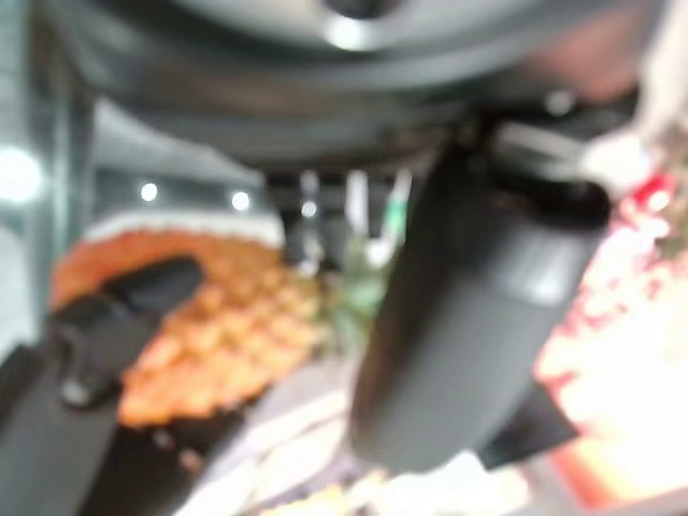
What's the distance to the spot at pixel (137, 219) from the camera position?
24.8 centimetres
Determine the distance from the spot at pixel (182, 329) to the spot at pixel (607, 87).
15.2 centimetres
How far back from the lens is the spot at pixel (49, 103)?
15.9 centimetres
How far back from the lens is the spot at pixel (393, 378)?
6.8 centimetres
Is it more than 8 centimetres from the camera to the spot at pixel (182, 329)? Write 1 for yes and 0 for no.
1
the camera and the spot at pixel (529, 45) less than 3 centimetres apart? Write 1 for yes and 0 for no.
0
